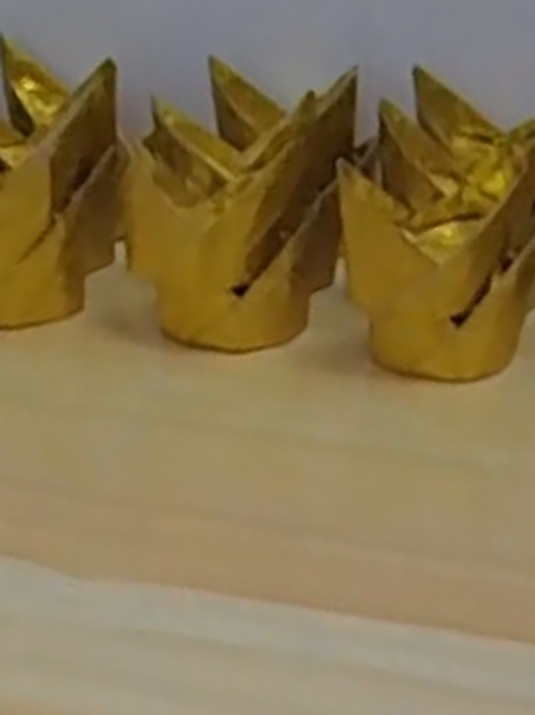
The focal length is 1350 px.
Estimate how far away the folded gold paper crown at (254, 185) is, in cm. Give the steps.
Edge pixels: (213, 56), (213, 350)
Physical size ≈ 10.3 cm
Size in pixels = 350 − 56 = 294 px
Distance = focal length × physical size ÷ size in pixels = 1350 × 10.3 ÷ 294 = 47.3 cm
